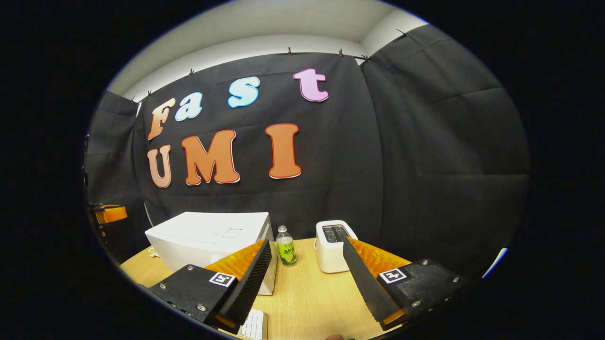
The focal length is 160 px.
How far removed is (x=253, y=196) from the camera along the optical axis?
0.697 meters

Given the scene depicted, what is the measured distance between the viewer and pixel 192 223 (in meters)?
0.384

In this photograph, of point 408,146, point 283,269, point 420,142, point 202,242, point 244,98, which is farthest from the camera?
point 244,98

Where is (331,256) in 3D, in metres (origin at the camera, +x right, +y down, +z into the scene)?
(0.080, 0.277, 0.376)

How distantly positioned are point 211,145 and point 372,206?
0.950 metres

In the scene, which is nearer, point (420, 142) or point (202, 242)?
point (202, 242)

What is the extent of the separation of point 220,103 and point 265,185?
57.7 cm

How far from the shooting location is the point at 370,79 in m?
0.740

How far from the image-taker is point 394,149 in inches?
26.72

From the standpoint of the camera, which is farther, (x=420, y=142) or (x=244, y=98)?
(x=244, y=98)

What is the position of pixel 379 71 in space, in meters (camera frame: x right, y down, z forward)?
(0.477, -0.733, 0.653)

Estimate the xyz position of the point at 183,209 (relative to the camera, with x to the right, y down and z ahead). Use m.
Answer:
(-0.714, 0.239, 0.653)

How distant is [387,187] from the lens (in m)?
0.731

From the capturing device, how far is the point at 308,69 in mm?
707

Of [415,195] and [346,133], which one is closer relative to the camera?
[415,195]

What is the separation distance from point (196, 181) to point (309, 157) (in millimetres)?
620

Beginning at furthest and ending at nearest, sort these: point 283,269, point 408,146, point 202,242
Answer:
point 408,146 → point 283,269 → point 202,242

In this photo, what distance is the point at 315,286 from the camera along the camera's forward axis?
0.329 m

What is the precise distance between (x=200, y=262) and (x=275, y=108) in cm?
77.9

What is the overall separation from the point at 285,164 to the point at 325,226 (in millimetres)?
371

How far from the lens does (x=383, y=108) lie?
2.340 ft

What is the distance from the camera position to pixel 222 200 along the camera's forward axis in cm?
67.9

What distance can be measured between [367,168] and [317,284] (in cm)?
66.4
